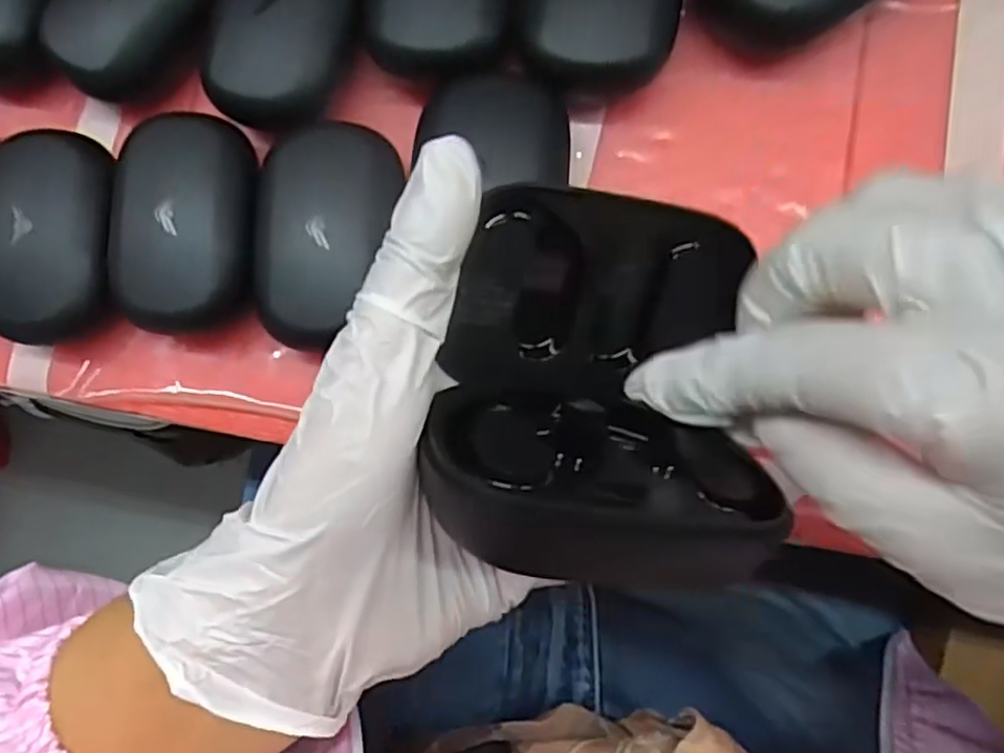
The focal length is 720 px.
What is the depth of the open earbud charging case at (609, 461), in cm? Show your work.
Edges: (604, 191), (604, 585)
True span ≈ 9.8 cm
Span in pixels = 585 − 191 = 394 px
Distance from the camera = focal length × true span / span in pixels = 720 × 9.8 / 394 = 17.9 cm
